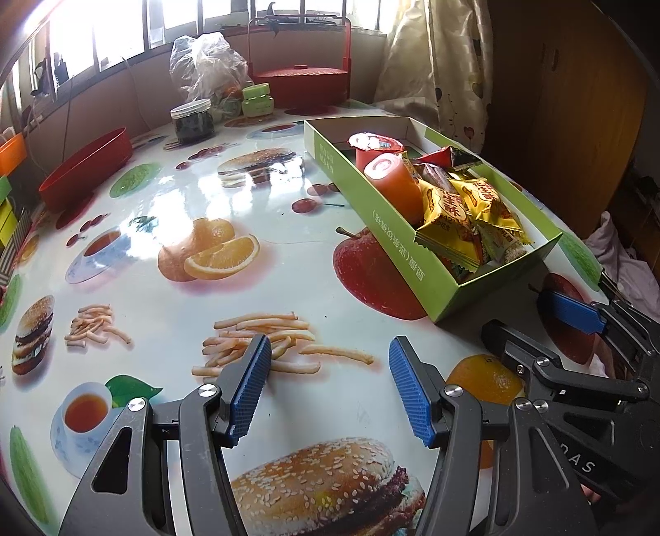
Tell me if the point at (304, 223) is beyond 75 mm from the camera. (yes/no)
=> yes
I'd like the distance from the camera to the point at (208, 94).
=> 344 mm
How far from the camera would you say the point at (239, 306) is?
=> 140 mm
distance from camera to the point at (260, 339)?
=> 112 mm
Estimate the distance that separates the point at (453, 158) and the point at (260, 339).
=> 218 mm
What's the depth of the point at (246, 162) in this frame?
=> 254 mm
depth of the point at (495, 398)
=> 105 mm
